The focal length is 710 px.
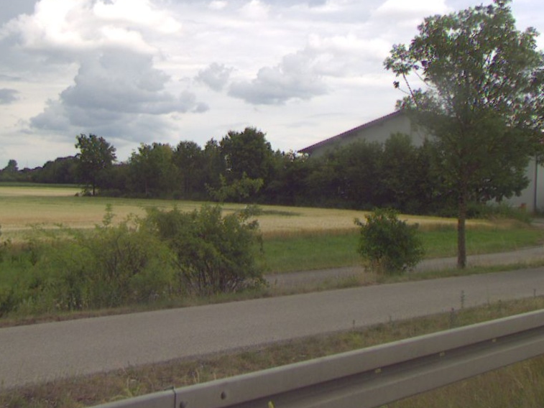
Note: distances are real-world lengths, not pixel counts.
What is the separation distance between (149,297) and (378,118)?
223 ft

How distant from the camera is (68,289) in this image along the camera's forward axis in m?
10.5

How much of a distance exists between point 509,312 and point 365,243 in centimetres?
706

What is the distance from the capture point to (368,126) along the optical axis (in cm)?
7925

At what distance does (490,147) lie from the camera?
704 inches

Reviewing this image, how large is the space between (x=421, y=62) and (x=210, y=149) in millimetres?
61712

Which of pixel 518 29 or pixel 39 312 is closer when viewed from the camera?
pixel 39 312

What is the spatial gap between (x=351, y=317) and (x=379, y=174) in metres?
52.4

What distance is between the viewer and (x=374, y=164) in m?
63.5

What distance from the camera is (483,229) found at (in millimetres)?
42479

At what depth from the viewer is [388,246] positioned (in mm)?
17470

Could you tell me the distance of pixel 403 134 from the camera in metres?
62.0

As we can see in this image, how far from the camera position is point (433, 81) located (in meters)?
20.4

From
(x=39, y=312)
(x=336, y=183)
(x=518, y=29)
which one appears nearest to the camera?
(x=39, y=312)

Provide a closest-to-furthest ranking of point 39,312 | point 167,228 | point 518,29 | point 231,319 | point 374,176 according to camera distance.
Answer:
point 231,319, point 39,312, point 167,228, point 518,29, point 374,176

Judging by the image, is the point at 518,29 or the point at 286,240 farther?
the point at 286,240

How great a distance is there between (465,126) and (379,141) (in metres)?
46.2

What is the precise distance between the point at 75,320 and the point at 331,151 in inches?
2409

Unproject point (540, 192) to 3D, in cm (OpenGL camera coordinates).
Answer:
(2369, 100, -6838)

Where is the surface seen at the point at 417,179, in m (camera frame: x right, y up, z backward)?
(11.50, 1.94, -60.08)

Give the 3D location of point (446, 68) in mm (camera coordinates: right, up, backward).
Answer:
(4119, 3138, -18004)

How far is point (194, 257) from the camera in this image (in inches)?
496

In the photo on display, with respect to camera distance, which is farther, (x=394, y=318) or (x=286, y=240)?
(x=286, y=240)
